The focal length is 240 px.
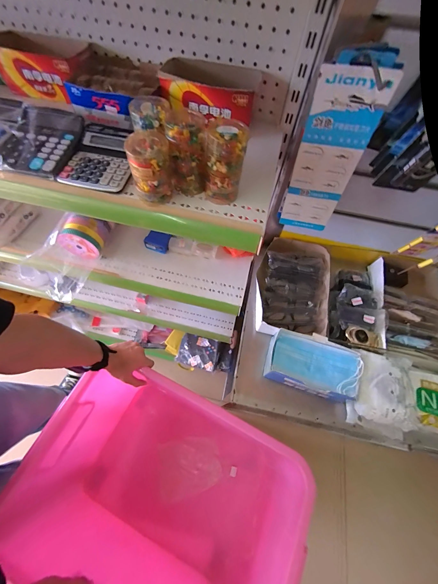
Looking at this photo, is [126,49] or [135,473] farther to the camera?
[135,473]

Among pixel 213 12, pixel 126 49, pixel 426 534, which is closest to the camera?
pixel 213 12

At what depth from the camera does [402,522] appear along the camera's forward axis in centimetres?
107.3

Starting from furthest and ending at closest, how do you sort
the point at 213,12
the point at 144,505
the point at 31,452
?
the point at 144,505
the point at 31,452
the point at 213,12

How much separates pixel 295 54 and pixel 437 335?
0.673 m

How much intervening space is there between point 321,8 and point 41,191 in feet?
1.792

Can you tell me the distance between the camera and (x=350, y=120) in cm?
35.3

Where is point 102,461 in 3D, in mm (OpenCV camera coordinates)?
(-355, 514, 717)

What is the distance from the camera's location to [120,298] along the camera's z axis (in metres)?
0.984

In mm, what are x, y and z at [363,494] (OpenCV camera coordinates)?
(756, 1059, 1235)

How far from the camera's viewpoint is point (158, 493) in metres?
0.672

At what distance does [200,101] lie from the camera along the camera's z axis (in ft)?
1.535

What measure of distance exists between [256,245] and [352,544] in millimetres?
1546

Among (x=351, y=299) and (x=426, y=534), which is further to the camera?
(x=426, y=534)

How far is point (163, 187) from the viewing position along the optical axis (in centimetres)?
37.5

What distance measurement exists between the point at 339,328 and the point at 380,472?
125.8 cm

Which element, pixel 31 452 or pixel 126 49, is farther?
pixel 126 49

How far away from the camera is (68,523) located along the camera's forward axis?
55.6 cm

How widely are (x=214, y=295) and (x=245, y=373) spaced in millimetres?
222

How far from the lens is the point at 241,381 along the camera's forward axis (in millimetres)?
540

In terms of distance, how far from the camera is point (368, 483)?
1.256m

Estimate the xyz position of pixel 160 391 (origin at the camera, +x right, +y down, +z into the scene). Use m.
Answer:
(-0.198, 0.338, 0.801)

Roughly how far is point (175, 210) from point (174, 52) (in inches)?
15.15
